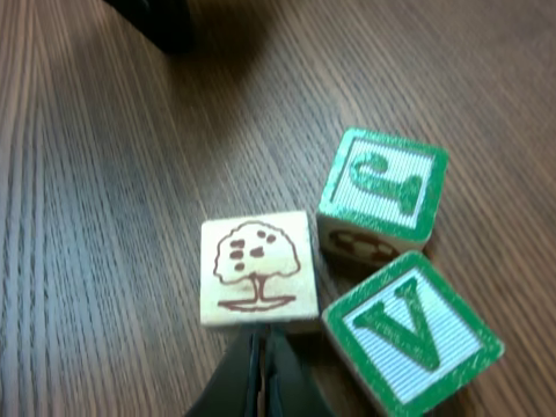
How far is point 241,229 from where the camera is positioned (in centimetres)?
10.3

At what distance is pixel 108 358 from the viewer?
0.404 ft

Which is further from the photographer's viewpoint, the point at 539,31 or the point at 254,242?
the point at 539,31

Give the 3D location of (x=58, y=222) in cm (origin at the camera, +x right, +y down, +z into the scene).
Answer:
(-8.9, 0.6, 14.7)

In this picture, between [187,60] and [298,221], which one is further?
[187,60]

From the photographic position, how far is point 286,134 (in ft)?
0.490

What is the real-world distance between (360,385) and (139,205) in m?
0.101

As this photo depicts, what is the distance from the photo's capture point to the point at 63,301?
13.3 centimetres

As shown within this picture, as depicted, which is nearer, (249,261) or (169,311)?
(249,261)

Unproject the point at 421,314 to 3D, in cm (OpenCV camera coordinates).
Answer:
(3.3, 2.5, 8.9)

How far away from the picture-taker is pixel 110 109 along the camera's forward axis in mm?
168

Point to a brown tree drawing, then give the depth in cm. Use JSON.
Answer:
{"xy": [256, 269], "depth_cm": 9.7}

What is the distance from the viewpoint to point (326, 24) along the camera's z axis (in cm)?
17.1

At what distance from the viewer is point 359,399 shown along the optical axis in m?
0.109

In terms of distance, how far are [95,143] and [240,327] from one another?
11.3cm

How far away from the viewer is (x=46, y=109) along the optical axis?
174mm

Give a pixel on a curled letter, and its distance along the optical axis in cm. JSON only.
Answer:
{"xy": [381, 187], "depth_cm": 10.3}

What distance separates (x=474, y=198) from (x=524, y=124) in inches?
1.42

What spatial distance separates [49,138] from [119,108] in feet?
0.116
